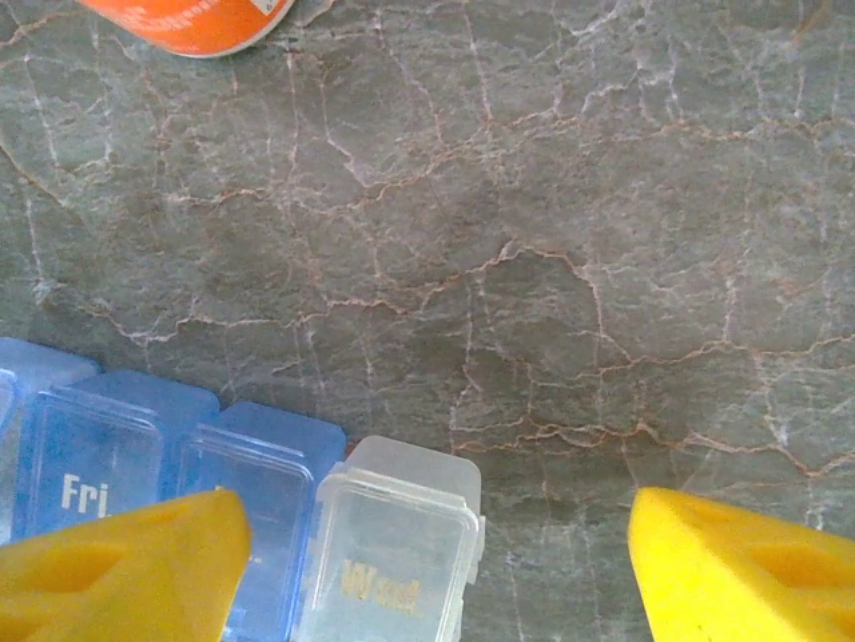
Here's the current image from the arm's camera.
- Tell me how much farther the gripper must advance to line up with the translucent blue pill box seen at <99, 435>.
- 0.3 in more.
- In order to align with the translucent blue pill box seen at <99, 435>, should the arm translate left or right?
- I'd say left.
